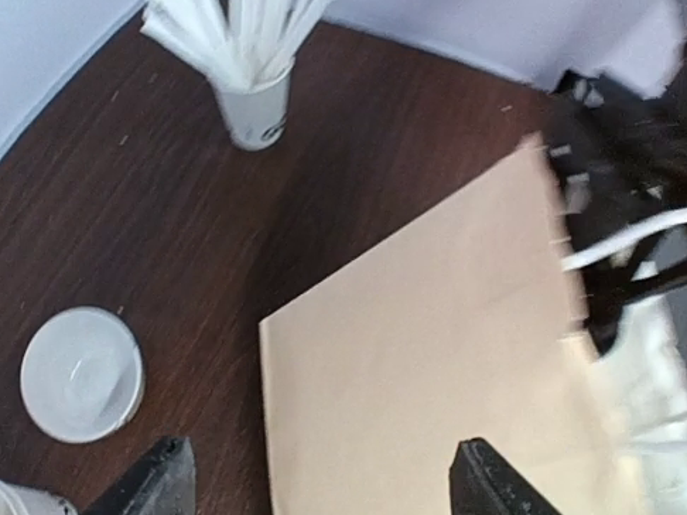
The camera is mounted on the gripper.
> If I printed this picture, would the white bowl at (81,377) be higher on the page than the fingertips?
Yes.
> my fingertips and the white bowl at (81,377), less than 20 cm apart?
No.
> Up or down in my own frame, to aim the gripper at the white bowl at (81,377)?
Down.
